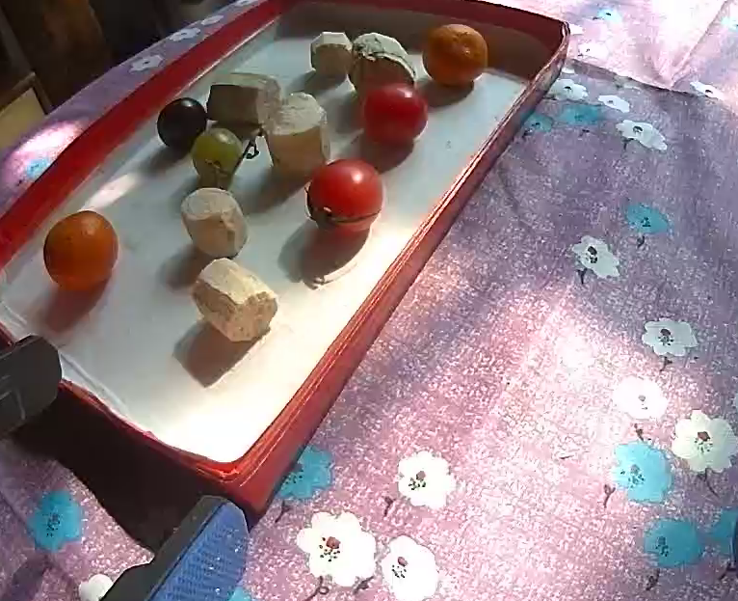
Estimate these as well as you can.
### between the spot at pixel (684, 521) and the spot at pixel (562, 302) which is further from camera
That's the spot at pixel (562, 302).

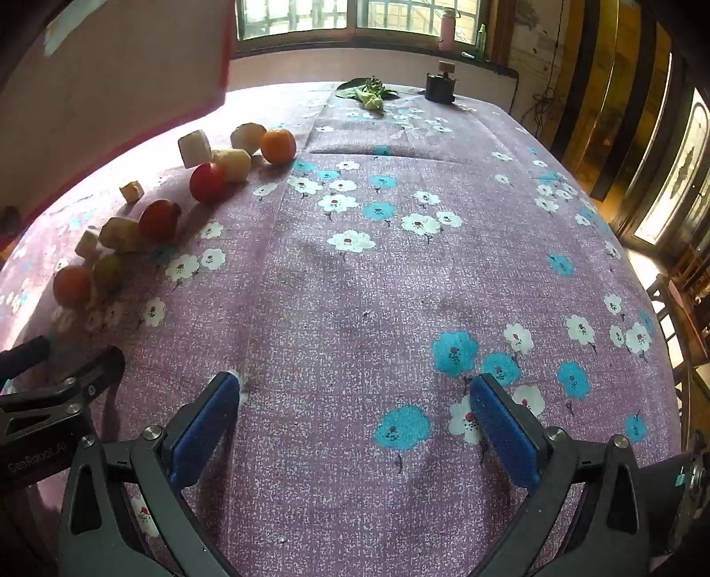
### between the spot at pixel (449, 327) and the spot at pixel (454, 436) which is further from camera
That's the spot at pixel (449, 327).

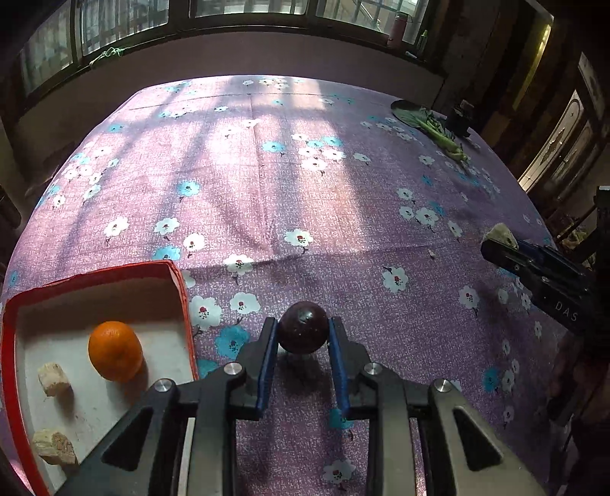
### between the spot at pixel (202, 391) and the spot at pixel (385, 345) which is further from camera
That's the spot at pixel (385, 345).

